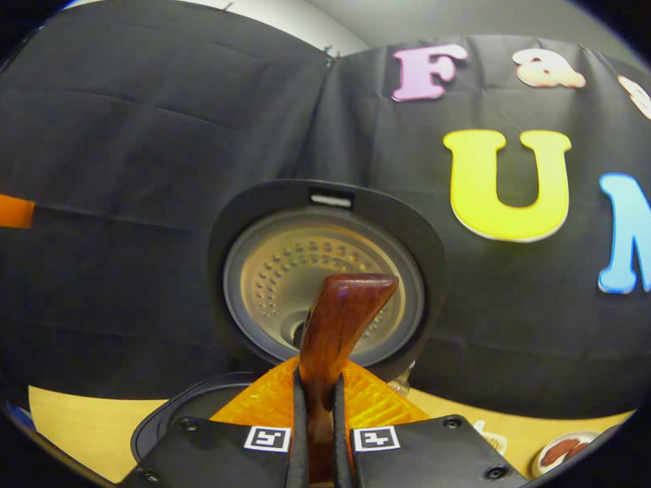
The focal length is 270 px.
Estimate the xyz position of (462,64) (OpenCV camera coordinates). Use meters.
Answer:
(0.520, -0.756, 0.638)

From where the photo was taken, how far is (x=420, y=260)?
0.199 meters

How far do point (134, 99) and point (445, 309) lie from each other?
1110 mm

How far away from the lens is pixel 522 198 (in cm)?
49.8

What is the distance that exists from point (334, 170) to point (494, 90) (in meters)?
0.666

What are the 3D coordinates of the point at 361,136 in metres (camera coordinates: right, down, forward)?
(0.125, -0.418, 0.821)

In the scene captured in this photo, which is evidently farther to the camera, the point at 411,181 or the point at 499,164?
the point at 411,181

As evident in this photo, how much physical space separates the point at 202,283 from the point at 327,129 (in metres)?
0.768

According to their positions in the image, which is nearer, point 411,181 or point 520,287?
point 520,287

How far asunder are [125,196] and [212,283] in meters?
0.560

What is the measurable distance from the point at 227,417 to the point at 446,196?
26.97 inches

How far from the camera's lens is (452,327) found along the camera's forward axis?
55.2cm

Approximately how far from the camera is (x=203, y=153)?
708 millimetres

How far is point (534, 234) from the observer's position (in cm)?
46.0

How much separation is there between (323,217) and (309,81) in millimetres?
1170

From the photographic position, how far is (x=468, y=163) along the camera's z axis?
1.930 ft

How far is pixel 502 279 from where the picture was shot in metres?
0.506

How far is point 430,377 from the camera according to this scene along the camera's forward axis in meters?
0.549

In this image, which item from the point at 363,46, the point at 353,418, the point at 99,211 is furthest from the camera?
the point at 363,46

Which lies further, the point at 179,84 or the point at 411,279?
the point at 179,84

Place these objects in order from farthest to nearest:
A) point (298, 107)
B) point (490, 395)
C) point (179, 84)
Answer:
point (298, 107) > point (179, 84) > point (490, 395)

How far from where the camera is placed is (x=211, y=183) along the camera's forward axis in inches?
29.04

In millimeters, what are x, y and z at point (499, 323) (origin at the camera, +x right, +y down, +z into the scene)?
(412, 212, 486)
